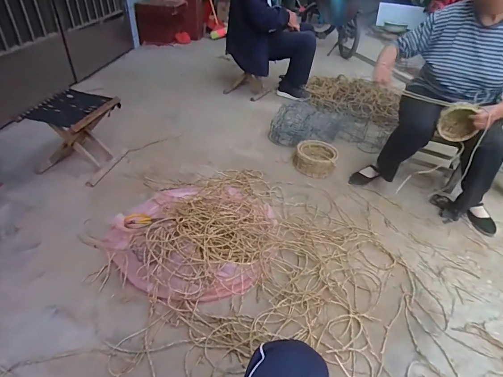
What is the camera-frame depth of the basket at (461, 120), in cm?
128.0
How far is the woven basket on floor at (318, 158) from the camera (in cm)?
174.6
